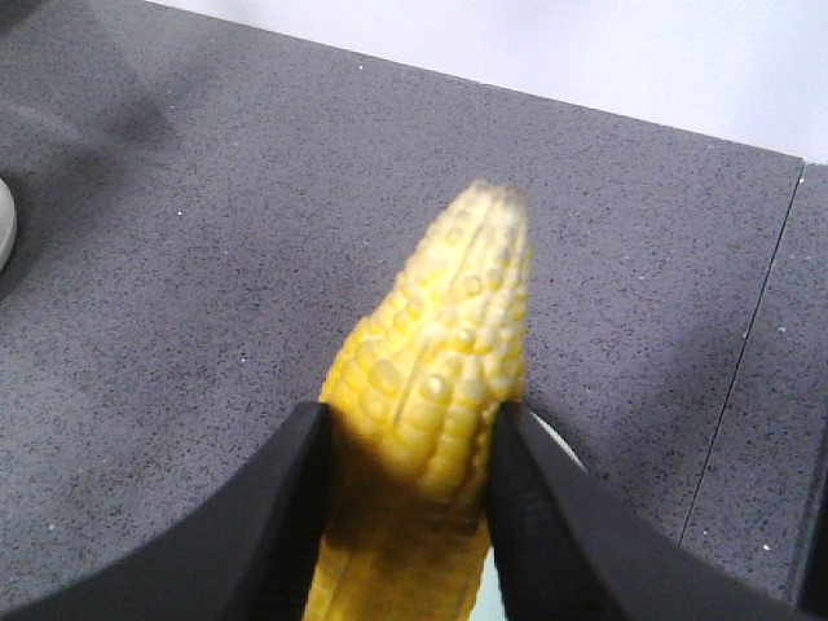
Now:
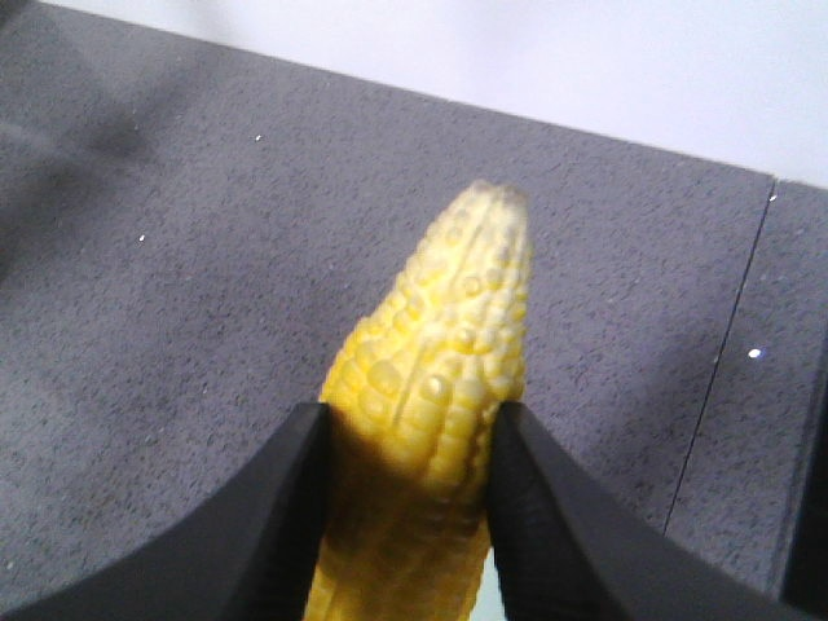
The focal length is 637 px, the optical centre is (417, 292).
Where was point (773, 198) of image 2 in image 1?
[801, 180]
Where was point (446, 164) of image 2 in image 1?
[478, 145]
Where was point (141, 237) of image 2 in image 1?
[178, 212]
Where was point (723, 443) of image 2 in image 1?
[753, 414]
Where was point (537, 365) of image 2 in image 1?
[569, 338]
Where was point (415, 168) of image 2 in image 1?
[447, 149]
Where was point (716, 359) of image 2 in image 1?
[745, 334]
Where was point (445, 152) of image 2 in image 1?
[477, 133]
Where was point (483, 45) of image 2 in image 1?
[517, 28]
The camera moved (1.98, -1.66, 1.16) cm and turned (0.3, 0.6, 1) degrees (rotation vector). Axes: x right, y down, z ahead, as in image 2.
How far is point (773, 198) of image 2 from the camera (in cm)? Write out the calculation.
Match in image 1: (801, 180)
Lens distortion: small
Without the rotation = (801, 180) rotated by (-0.3, -0.6, -1) degrees = (790, 178)
Disparity in y = 178 - 198 = -20 px
Pixels from centre = 178 - 292 = -114 px
Depth = (focal length * move down - pixels from centre * move ahead) / disparity = (637 * (-1.66) - (-114) * 1.16) / (-20) = (-1057.42 - (-132.24)) / (-20) = -925.18 / (-20) = 46.3 cm
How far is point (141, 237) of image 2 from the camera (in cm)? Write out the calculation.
Match in image 1: (178, 212)
Lens distortion: small
Without the rotation = (178, 212) rotated by (-0.3, -0.6, -1) degrees = (169, 219)
Disparity in x = 169 - 141 = 28 px
Pixels from centre = 169 - 417 = -248 px
Depth = (focal length * move right - pixels from centre * move ahead) / disparity = (637 * 1.98 - (-248) * 1.16) / 28 = (1261.26 - (-287.68)) / 28 = 1548.94 / 28 = 55.3 cm
